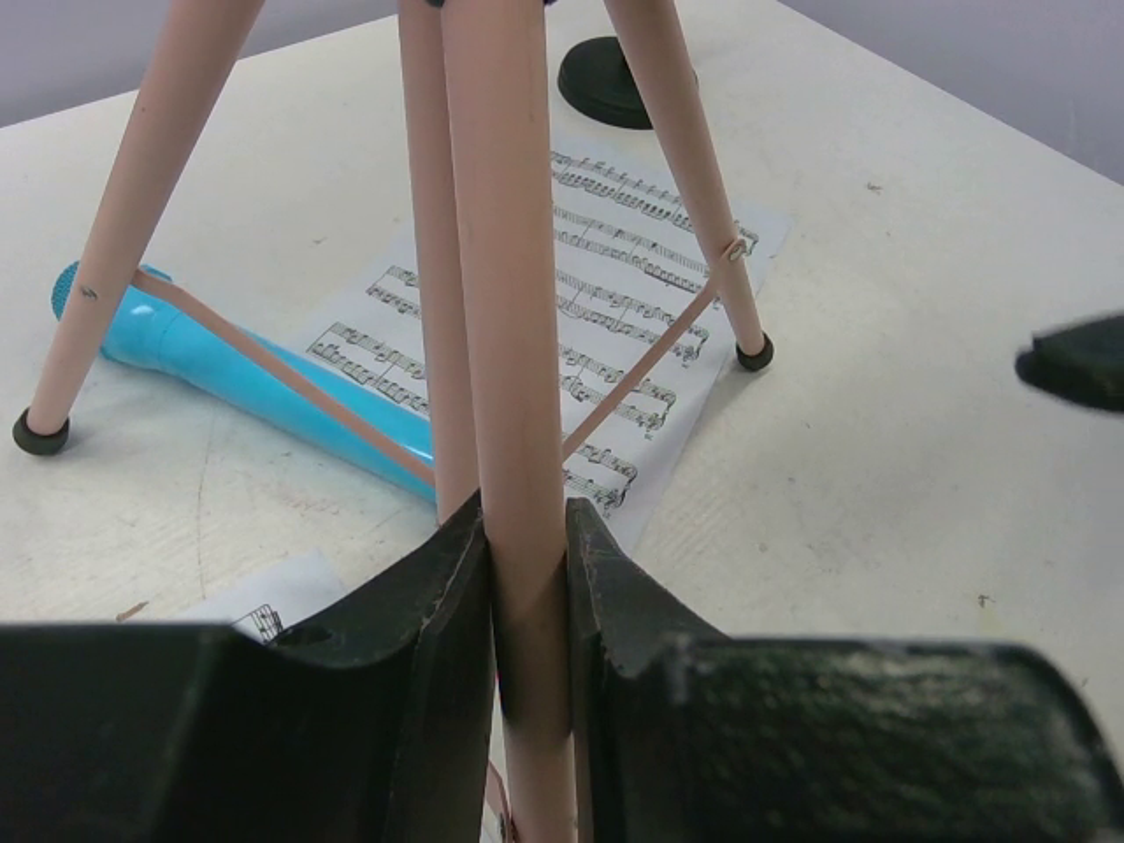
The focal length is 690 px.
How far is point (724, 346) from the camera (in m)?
0.395
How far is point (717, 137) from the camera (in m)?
0.516
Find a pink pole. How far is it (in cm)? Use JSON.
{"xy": [494, 36], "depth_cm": 8.6}
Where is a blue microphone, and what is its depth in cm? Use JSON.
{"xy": [153, 334], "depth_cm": 31.6}
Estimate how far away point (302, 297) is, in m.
0.383
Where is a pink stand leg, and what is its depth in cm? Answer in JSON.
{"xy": [692, 162], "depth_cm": 19.6}
